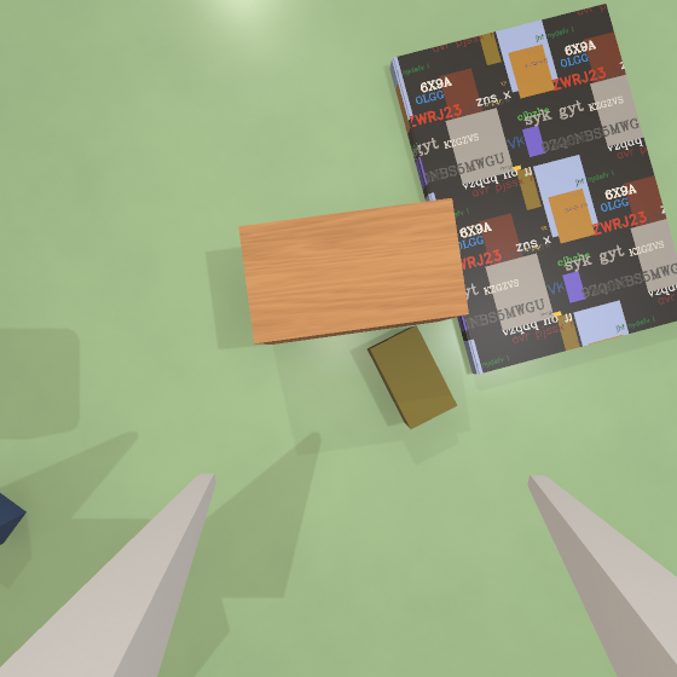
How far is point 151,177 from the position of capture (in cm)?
25.2

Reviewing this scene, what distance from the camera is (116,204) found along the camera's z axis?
9.90 inches

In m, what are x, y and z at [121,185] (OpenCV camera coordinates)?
(-0.129, -0.091, 0.252)

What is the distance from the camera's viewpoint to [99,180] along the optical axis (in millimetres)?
252

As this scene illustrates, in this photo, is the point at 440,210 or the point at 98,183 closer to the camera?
the point at 440,210

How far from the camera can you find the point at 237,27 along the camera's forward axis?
0.835 feet

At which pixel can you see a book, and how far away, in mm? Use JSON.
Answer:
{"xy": [542, 186], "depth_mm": 245}

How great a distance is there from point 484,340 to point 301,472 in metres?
0.130

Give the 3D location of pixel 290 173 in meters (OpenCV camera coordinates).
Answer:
(-0.028, -0.098, 0.253)

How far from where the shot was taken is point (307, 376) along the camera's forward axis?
251mm

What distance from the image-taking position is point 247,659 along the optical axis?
0.809ft

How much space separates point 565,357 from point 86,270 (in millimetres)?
288

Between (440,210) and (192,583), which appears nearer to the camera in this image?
(440,210)

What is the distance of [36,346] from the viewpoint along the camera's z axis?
9.80 inches

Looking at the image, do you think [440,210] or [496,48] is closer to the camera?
[440,210]

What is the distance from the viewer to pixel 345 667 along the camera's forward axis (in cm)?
24.7

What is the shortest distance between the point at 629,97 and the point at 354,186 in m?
0.167

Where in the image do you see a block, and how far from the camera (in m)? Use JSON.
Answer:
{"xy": [353, 272], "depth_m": 0.195}

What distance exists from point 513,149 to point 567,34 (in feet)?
0.246
